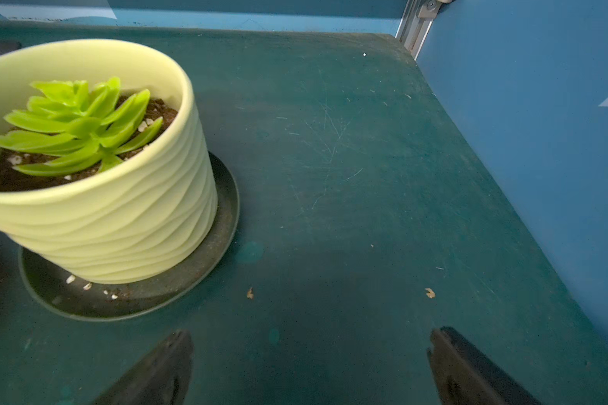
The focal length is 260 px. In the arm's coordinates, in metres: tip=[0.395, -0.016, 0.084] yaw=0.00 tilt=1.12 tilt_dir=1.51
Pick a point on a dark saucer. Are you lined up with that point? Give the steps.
Dark saucer: at (127, 295)
Spot straight below the gripper: (290, 383)
Offset right in the image ≈ -0.105 m
Offset up in the image ≈ 0.041 m
Image right, in the arm's axes = (cos(yaw), sin(yaw)) = (cos(0.00), sin(0.00)) = (1.000, 0.000)
Image up, in the arm's axes = (-sin(yaw), cos(yaw)) = (0.000, 1.000)
Move = offset right · image right + offset up · image up = -0.105 · (1.000, 0.000) + 0.041 · (0.000, 1.000) = (-0.105, 0.041) m
Target = tip + move = (0.395, -0.016) + (-0.105, 0.041) = (0.290, 0.025) m
Length of the move = √((-0.105)² + 0.041²) = 0.113 m
Lined up (within 0.02 m)? 0.113 ≥ 0.02, so no
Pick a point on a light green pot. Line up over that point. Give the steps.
Light green pot: at (115, 214)
Spot straight below the gripper: (290, 383)
Offset right in the image ≈ -0.086 m
Offset up in the image ≈ 0.051 m
Image right, in the arm's axes = (cos(yaw), sin(yaw)) = (cos(0.00), sin(0.00)) = (1.000, 0.000)
Image up, in the arm's axes = (-sin(yaw), cos(yaw)) = (0.000, 1.000)
Move = offset right · image right + offset up · image up = -0.086 · (1.000, 0.000) + 0.051 · (0.000, 1.000) = (-0.086, 0.051) m
Target = tip + move = (0.395, -0.016) + (-0.086, 0.051) = (0.309, 0.035) m
Length of the move = √((-0.086)² + 0.051²) = 0.100 m
Already lined up (within 0.02 m)? 0.100 ≥ 0.02, so no
